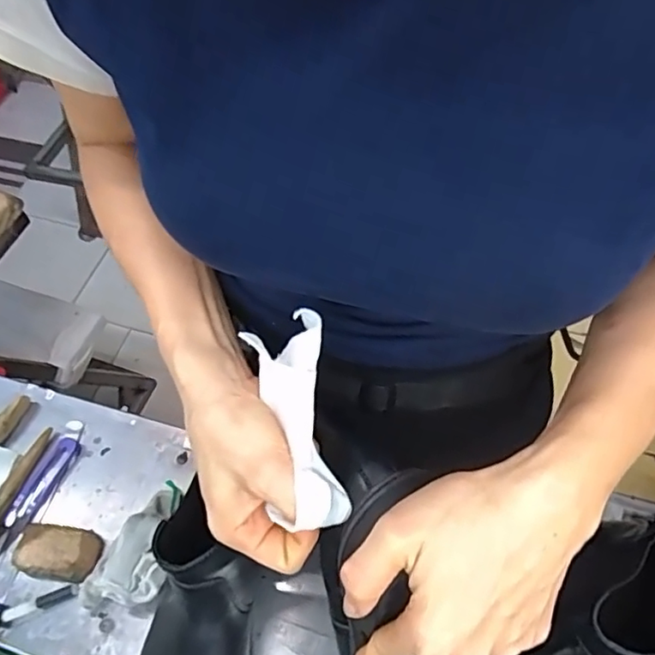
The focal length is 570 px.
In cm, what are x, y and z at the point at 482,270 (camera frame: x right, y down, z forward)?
(6.5, -2.4, 24.0)

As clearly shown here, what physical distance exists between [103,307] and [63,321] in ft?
1.764

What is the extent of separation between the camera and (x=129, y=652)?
492 millimetres

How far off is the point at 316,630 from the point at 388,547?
29.4 cm

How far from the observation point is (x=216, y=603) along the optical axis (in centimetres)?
41.7

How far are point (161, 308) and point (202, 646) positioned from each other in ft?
0.844

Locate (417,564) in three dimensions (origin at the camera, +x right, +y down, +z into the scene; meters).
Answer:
(0.040, 0.106, 0.256)

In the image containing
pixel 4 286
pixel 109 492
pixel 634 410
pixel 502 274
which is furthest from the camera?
pixel 4 286

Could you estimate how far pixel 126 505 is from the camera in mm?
560

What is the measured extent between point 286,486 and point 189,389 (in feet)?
0.254

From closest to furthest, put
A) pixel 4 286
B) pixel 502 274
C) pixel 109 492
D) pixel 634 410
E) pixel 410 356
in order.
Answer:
1. pixel 502 274
2. pixel 634 410
3. pixel 410 356
4. pixel 109 492
5. pixel 4 286

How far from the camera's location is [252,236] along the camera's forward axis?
25.6 cm

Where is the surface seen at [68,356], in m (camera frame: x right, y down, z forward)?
(-0.517, 0.057, 1.141)

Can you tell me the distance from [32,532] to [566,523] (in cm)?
48.8

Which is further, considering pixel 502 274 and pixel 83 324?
pixel 83 324

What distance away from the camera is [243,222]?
25.3 centimetres

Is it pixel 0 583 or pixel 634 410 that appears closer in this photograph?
pixel 634 410

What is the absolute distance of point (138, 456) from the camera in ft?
1.929

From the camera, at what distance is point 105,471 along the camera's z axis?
0.583m

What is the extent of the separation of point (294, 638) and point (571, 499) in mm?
335

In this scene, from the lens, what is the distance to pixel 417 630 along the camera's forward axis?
257 millimetres

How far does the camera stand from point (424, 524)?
10.11 inches

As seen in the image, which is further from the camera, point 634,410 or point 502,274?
point 634,410
